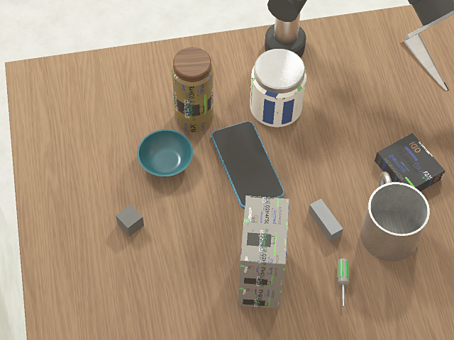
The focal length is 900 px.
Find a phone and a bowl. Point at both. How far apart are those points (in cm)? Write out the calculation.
Phone: at (246, 162), depth ≈ 143.0 cm
Bowl: at (164, 152), depth ≈ 144.3 cm
Difference across the image ≈ 13.1 cm
Depth difference = 144.3 - 143.0 = 1.3 cm
Total distance = √(difference across the image² + depth difference²) = √(13.1² + 1.3²) = 13.2 cm
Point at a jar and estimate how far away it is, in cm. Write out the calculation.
Pixel: (193, 89)
Edges: (173, 90), (213, 88)
Span in pixels = √((213 - 173)² + (90 - 88)²) = 40 px
Physical span ≈ 6.1 cm
Depth = focal length · physical span / span in pixels = 900 · 6.1 / 40 = 137.2 cm
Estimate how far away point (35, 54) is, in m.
2.749
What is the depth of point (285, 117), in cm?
144.7
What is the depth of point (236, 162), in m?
1.429
